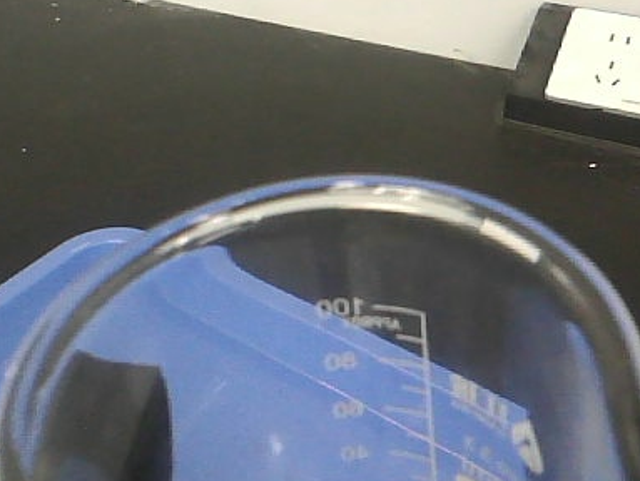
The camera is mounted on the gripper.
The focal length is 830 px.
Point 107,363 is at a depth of 0.102 meters.
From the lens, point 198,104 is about 0.699 meters away.
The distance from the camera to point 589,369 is 0.096 meters.
